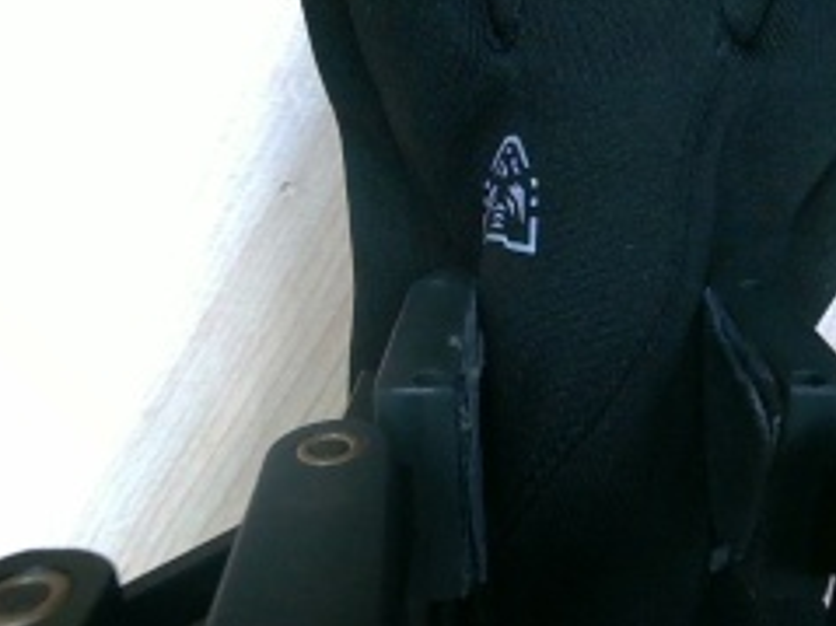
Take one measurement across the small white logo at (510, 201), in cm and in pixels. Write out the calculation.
True span ≈ 1.3 cm
Edge pixels: (510, 138), (510, 246)
Span in pixels = 246 − 138 = 108 px
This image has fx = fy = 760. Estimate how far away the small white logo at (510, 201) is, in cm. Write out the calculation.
Depth = focal length × true span / span in pixels = 760 × 1.3 / 108 = 9.1 cm
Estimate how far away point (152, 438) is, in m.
0.15
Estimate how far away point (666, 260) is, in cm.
9.3
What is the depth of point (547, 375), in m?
0.10
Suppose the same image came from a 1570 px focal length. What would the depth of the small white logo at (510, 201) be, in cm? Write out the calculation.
Depth = focal length × true span / span in pixels = 1570 × 1.3 / 108 = 18.9 cm
